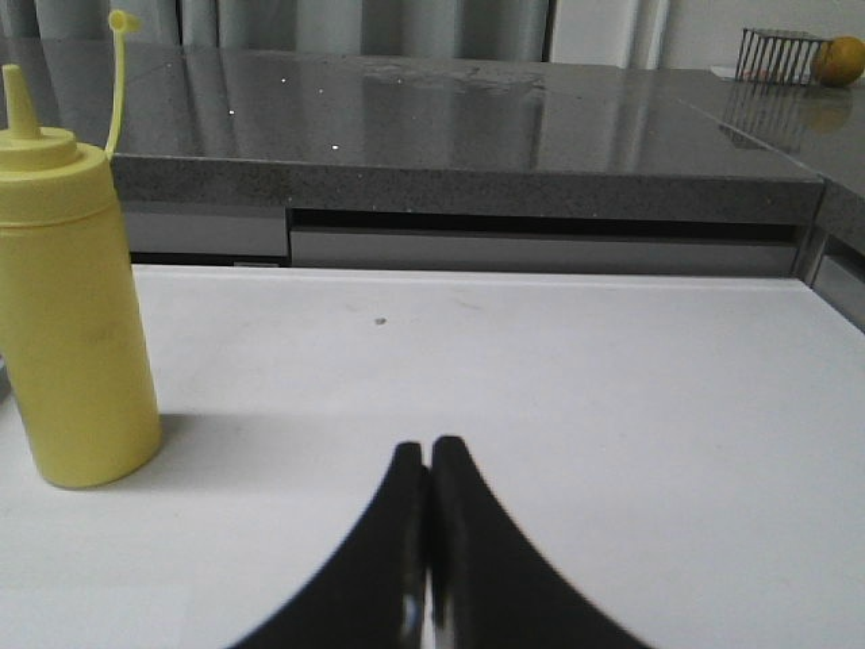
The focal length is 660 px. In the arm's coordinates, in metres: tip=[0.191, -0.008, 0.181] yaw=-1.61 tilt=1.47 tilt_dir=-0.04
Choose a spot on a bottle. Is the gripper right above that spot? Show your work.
Bottle: at (73, 350)
Where the gripper would land: below the picture
Offset right in the picture ≈ -0.167 m
Offset up in the picture ≈ 0.177 m
Picture right, in the arm's axes = (cos(yaw), sin(yaw)) = (cos(-1.61), sin(-1.61)) = (-0.039, -0.999)
Picture up, in the arm's axes = (-sin(yaw), cos(yaw)) = (0.999, -0.039)
Move = offset right × picture right + offset up × picture up = -0.167 × (-0.039, -0.999) + 0.177 × (0.999, -0.039) = (0.183, 0.160) m
Target = tip + move = (0.191, -0.008) + (0.183, 0.160) = (0.374, 0.152) m
Length of the move = √(0.183² + 0.160²) = 0.243 m
Lined up (within 0.02 m)? 0.243 ≥ 0.02, so no
